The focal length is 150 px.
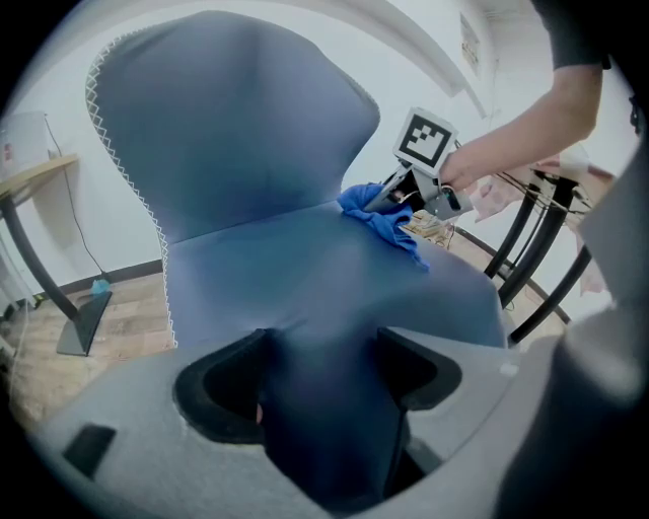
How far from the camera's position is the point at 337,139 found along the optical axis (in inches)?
10.26

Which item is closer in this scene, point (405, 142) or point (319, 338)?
point (319, 338)

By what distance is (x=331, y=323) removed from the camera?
0.105 metres

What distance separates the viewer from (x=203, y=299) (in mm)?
115

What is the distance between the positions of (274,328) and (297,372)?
33 millimetres

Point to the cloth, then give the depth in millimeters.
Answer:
(380, 219), 245 millimeters

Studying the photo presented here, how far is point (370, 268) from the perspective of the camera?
140mm

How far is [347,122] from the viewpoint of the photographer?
0.241m

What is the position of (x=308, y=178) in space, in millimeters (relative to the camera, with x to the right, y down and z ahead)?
(-32, -155, 279)

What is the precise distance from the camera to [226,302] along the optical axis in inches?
4.65

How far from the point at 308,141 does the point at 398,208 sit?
0.643 feet

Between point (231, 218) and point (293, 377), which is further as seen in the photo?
point (231, 218)

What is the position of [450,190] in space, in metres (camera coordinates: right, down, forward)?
(0.189, -0.102, 0.181)

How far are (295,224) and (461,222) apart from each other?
2.714 metres

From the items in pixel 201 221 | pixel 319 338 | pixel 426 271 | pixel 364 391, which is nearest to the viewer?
pixel 364 391

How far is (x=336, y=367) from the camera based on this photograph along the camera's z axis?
8.3cm

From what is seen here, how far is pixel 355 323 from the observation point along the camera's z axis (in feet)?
0.351

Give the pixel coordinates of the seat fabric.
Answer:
[326,406]

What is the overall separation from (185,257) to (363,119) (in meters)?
0.394
